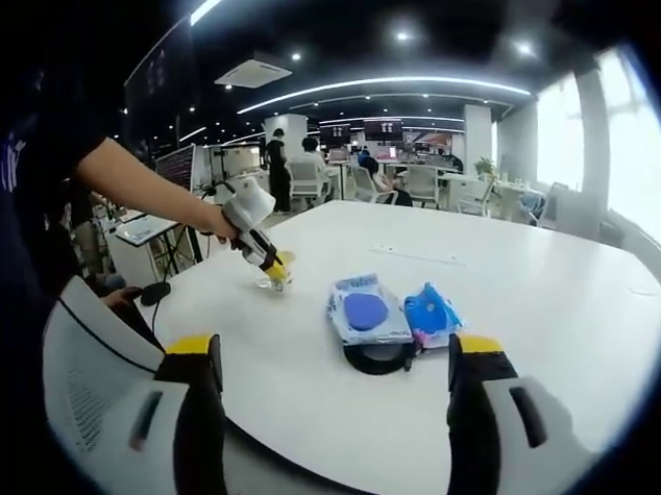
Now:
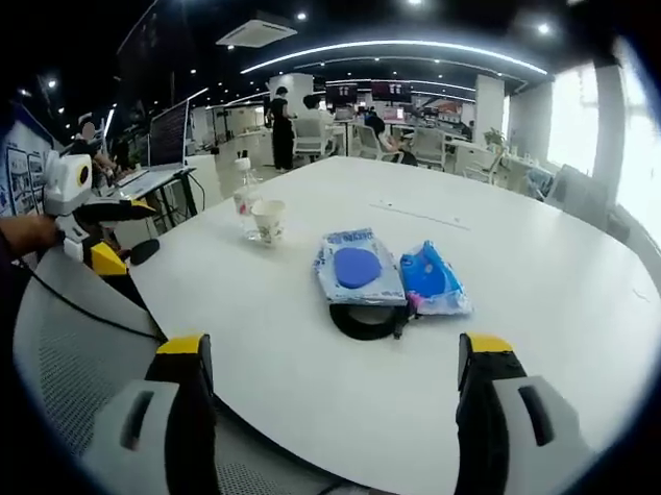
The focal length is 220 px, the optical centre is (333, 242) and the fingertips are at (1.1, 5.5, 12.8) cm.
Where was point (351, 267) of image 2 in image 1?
[361, 311]
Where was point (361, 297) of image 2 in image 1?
[373, 338]
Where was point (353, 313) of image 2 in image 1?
[367, 352]
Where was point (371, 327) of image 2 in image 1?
[383, 363]
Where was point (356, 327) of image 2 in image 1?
[369, 364]
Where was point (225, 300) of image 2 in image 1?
[244, 345]
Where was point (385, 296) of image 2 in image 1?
[393, 336]
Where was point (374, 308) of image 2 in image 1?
[385, 347]
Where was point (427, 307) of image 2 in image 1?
[432, 342]
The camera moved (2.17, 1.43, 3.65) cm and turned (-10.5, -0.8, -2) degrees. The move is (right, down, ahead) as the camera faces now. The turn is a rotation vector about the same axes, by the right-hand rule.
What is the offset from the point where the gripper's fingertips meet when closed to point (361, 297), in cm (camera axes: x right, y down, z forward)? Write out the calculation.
In image 1: (373, 338)
Lens distortion: too large to triangulate
Depth ~ 26.9 cm
Right of the camera ~ 3.5 cm
Down from the camera ~ 7.0 cm
From the fingertips = (right, down, depth) - fingertips = (3.5, 7.0, 26.9) - (1.1, 5.5, 12.8) = (2.4, 1.5, 14.1) cm
Is that point where the fingertips would close? no
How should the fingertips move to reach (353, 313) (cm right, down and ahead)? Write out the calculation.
In image 1: (367, 352)
Lens distortion: too large to triangulate
Depth ~ 28.8 cm
Right of the camera ~ 2.8 cm
Down from the camera ~ 9.7 cm
From the fingertips = (right, down, depth) - fingertips = (2.8, 9.7, 28.8) - (1.1, 5.5, 12.8) = (1.7, 4.2, 16.0) cm
Is that point where the fingertips would close? no
